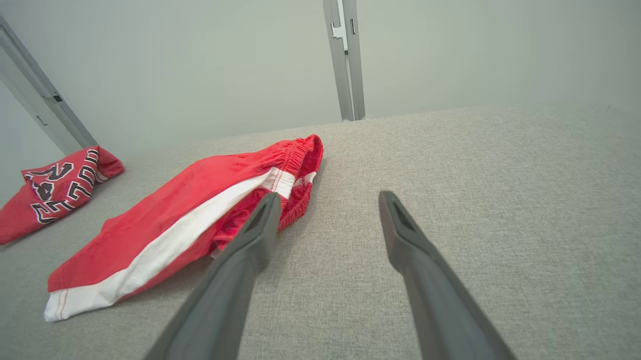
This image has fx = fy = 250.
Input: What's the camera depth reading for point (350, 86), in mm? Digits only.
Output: 717
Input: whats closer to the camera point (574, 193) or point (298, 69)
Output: point (574, 193)
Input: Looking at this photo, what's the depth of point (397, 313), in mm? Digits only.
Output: 181
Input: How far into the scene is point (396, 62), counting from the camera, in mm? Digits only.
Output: 661
